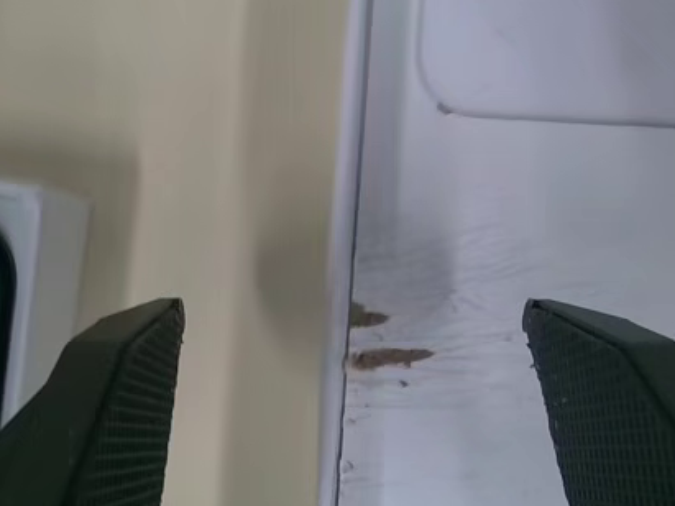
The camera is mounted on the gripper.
1. distance camera pixel (621, 76)
Measure in inches. Round it. Just the number.
5
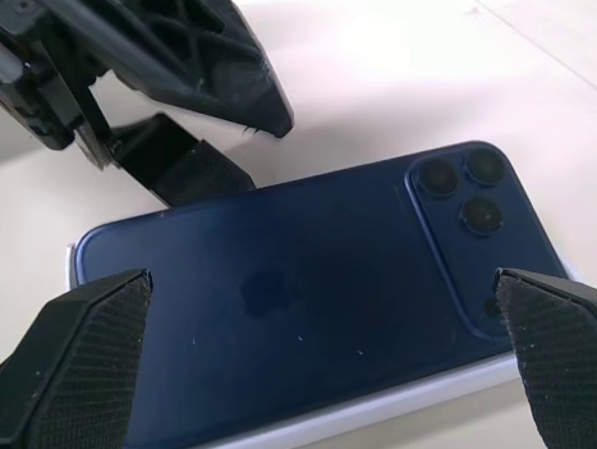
2. distance camera pixel (430, 157)
Measure in inches. Round it. Just the number.
7
